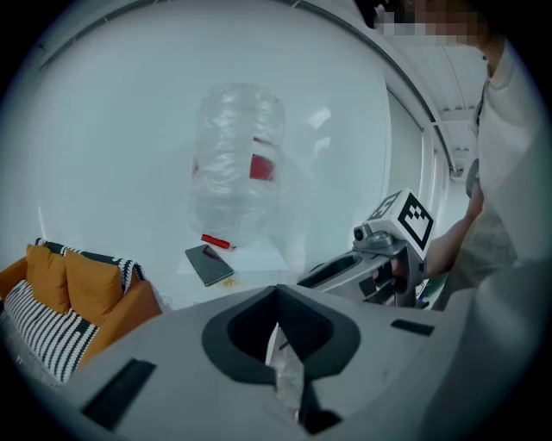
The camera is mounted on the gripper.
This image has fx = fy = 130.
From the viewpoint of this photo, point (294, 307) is 7.7cm away.
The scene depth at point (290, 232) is 68.4cm.
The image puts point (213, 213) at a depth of 30.2cm.
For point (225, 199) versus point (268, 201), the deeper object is point (268, 201).
